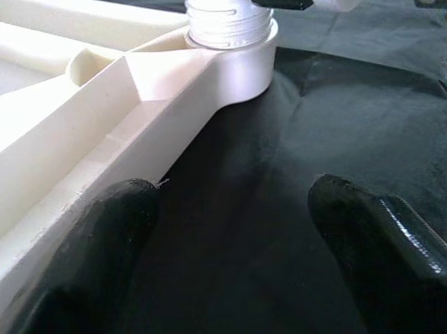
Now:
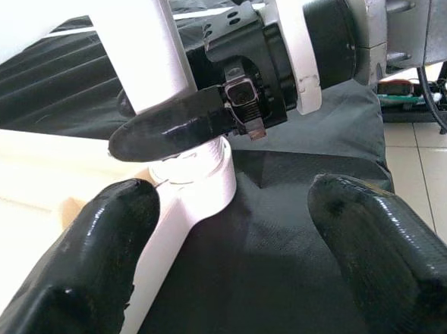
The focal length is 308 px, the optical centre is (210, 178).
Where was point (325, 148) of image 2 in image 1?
[382, 60]
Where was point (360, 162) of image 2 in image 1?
[420, 78]
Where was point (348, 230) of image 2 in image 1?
on the gripper
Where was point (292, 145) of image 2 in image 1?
[346, 53]
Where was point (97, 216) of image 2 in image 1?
on the gripper
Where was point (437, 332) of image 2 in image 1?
on the gripper
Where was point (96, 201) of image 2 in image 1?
on the gripper
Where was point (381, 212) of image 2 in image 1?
on the gripper
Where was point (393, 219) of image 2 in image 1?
on the gripper
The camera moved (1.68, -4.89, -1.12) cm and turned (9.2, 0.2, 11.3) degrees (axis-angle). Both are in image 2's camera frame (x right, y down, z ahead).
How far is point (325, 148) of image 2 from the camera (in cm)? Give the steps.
Match in image 1: (382, 60)
Lens distortion: small
Without the rotation = (382, 60) rotated by (-9.2, -0.2, -11.3) degrees = (351, 85)
Disparity in y = 85 − 148 = -63 px
Pixels from centre = 85 − 178 = -93 px
Depth = (focal length × move down − pixels from centre × move ahead) ÷ disparity = (308 × (-4.89) − (-93) × (-1.12)) ÷ (-63) = (-1506.12 − 104.16) ÷ (-63) = -1610.28 ÷ (-63) = 25.6 cm
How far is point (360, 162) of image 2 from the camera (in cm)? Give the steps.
Match in image 1: (420, 78)
Lens distortion: small
Without the rotation = (420, 78) rotated by (-9.2, -0.2, -11.3) degrees = (391, 94)
Disparity in y = 94 − 162 = -68 px
Pixels from centre = 94 − 178 = -84 px
Depth = (focal length × move down − pixels from centre × move ahead) ÷ disparity = (308 × (-4.89) − (-84) × (-1.12)) ÷ (-68) = (-1506.12 − 94.08) ÷ (-68) = -1600.2 ÷ (-68) = 23.5 cm
